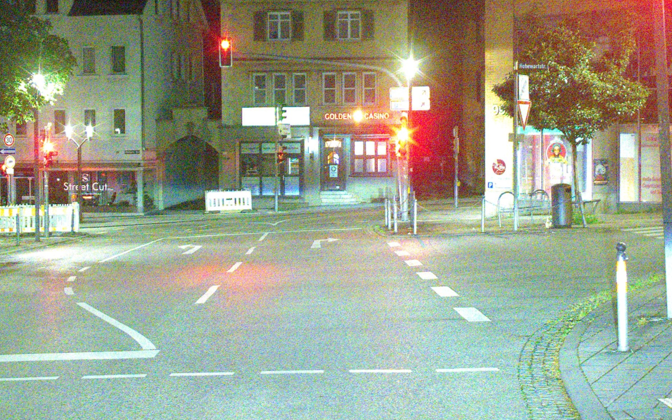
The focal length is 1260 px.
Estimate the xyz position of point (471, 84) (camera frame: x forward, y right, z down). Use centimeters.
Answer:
(7195, 771, -711)

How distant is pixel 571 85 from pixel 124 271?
1371 centimetres

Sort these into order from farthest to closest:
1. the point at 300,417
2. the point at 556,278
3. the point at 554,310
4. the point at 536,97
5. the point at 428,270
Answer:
the point at 536,97
the point at 428,270
the point at 556,278
the point at 554,310
the point at 300,417

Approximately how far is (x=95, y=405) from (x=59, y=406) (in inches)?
9.8

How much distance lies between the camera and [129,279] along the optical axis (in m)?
21.5

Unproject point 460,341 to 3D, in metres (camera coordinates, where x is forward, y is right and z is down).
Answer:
(12.02, 1.19, 1.25)

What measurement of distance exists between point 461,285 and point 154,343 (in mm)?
7024

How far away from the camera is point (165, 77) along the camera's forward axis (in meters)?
63.8

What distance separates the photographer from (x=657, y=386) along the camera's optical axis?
29.9 feet

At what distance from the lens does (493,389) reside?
369 inches

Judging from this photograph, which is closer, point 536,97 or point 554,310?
point 554,310

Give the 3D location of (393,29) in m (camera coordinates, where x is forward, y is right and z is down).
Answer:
(62.75, 2.85, -8.92)

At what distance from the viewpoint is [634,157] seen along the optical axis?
4691cm

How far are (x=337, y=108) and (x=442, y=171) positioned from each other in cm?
1520

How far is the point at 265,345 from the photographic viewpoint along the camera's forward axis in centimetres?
1192

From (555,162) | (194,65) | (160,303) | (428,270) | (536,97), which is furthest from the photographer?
(194,65)

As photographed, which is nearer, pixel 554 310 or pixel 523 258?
pixel 554 310

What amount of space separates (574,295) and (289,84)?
51.3 metres

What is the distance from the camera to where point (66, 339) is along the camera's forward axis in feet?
41.9

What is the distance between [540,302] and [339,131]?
48316mm

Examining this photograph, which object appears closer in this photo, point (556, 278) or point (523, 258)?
point (556, 278)

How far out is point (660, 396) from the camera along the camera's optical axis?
868cm

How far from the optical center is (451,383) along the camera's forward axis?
968 cm
